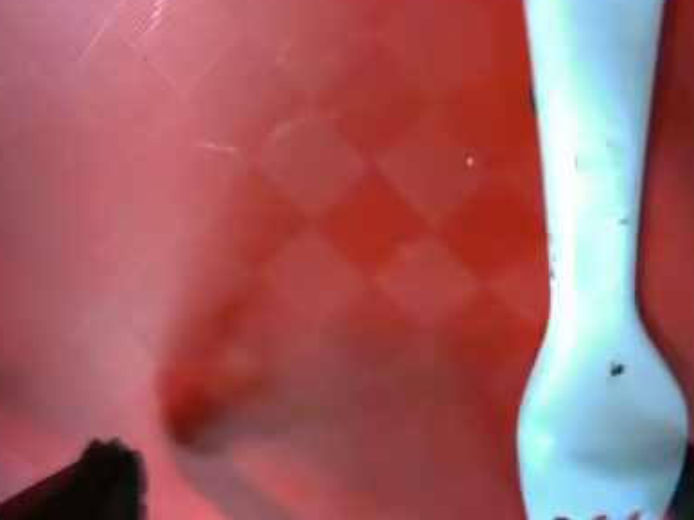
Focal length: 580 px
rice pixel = not in the image
red tray pixel = (192, 216)
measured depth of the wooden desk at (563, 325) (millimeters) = no wooden desk in this image
distance from camera to the spot at (590, 303) (millimeters) = 81
the white fork at (594, 307) distance to camera (millimeters) = 81
